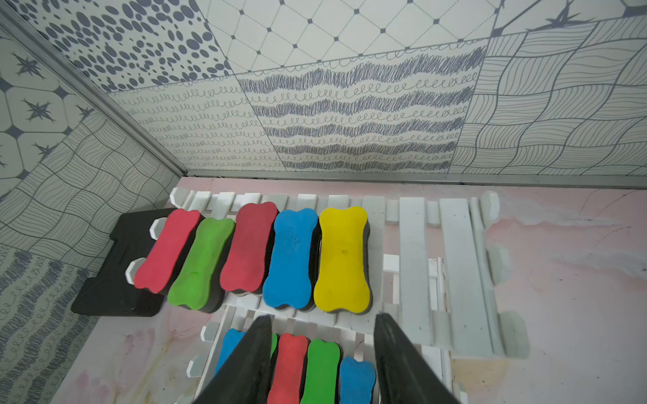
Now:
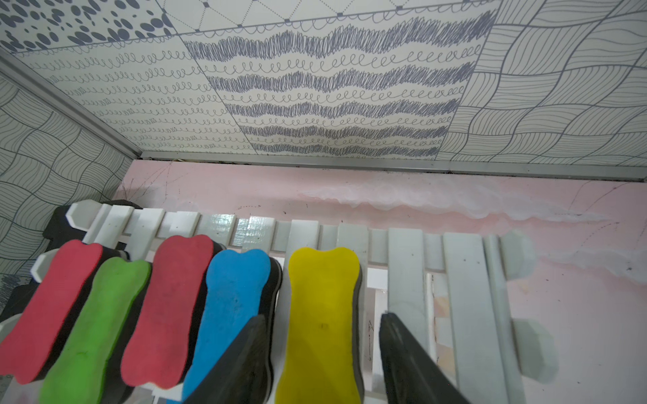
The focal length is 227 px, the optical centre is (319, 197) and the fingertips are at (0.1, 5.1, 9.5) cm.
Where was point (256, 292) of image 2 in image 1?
[309, 233]
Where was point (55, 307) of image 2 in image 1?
[171, 249]
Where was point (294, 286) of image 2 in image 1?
[324, 230]
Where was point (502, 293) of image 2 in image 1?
[481, 233]
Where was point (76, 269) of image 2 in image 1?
[183, 226]
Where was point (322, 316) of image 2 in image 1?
[343, 245]
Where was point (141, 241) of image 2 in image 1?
[220, 213]
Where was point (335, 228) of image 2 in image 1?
[361, 200]
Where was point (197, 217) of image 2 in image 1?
[259, 197]
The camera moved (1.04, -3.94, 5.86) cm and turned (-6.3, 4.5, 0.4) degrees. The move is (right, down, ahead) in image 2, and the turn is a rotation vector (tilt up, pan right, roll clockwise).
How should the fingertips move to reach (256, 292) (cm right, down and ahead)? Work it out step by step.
Match in image 1: (309, 233)
Lens distortion: small
Without the rotation = (309, 233) rotated by (6.3, -4.5, -0.4) degrees = (291, 208)
Shift in y = 208 - 292 = -84 px
Pixels from centre = 208 - 197 = 11 px
Depth = (focal length · move down - pixels from centre · move ahead) / shift = (227 · (-3.94) - 11 · 5.86) / (-84) = (-894.38 - 64.46) / (-84) = -958.84 / (-84) = 11.4 cm
Right of the camera ≈ -3.2 cm
Down from the camera ≈ 4.4 cm
Offset = (right, down, depth) - fingertips = (-3.2, 4.4, 11.4) - (0.1, 5.1, 9.5) = (-3.3, -0.7, 1.9) cm
Between the fingers? no
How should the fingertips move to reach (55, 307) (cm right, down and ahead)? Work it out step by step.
Match in image 1: (171, 249)
Lens distortion: small
Without the rotation = (171, 249) rotated by (6.3, -4.5, -0.4) degrees = (148, 227)
Shift in x = 148 - 55 = 93 px
Pixels from centre = 148 - 319 = -171 px
Depth = (focal length · move right - pixels from centre · move ahead) / shift = (227 · 1.04 - (-171) · 5.86) / 93 = (236.08 - (-1002.06)) / 93 = 1238.14 / 93 = 13.3 cm
Right of the camera ≈ -15.6 cm
Down from the camera ≈ 6.1 cm
Offset = (right, down, depth) - fingertips = (-15.6, 6.1, 13.3) - (0.1, 5.1, 9.5) = (-15.7, 1.0, 3.8) cm
Between the fingers? no
